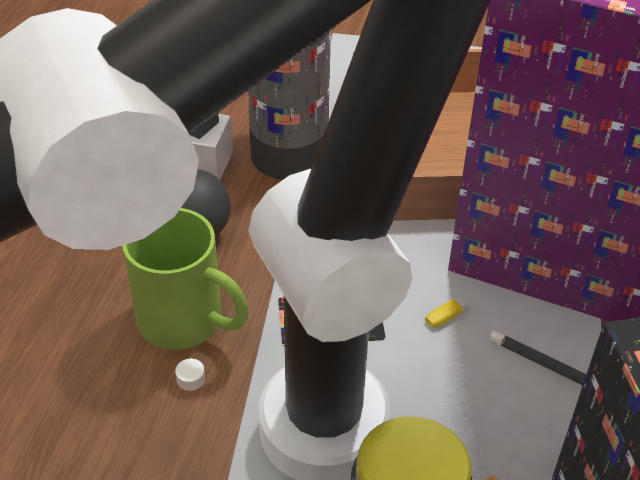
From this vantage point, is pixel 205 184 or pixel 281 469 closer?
pixel 281 469

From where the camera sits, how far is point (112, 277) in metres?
0.889

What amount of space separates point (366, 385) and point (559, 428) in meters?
0.155

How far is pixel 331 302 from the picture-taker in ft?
1.979

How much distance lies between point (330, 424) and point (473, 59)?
472 millimetres

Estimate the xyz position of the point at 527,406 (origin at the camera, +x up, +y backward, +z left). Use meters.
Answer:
(-0.131, -0.799, -0.163)

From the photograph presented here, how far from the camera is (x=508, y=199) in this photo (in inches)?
32.04

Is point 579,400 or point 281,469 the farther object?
point 281,469

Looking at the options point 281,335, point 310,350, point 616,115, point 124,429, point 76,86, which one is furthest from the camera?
point 281,335

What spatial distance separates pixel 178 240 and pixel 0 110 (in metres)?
0.410

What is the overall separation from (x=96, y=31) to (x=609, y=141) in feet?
1.383

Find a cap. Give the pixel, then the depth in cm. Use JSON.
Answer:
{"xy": [190, 374], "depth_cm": 80.2}

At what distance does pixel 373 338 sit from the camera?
843 mm

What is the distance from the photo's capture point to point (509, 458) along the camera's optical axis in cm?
76.6

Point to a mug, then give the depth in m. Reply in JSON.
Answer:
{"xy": [181, 293], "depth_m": 0.787}

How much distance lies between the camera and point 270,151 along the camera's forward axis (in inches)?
37.67

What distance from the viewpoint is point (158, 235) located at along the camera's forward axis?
832 mm

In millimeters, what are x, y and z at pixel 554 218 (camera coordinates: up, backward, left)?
(17, -808, -186)

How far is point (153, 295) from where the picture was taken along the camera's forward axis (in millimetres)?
788
